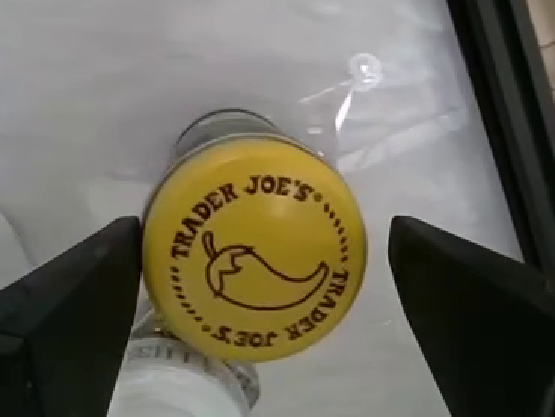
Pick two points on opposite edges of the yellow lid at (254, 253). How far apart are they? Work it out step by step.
Physical span ≈ 4.9 cm
Edge pixels: (254, 138), (254, 360)
Span in the image = 360 - 138 = 222 px
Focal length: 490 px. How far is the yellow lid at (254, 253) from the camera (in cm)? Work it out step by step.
Depth = focal length * physical span / span in the image = 490 * 4.9 / 222 = 10.8 cm
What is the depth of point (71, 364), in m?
0.07
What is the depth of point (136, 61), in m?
0.20
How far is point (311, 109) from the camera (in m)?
0.21
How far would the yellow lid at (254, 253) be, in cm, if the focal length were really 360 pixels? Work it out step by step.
Depth = focal length * physical span / span in the image = 360 * 4.9 / 222 = 7.9 cm
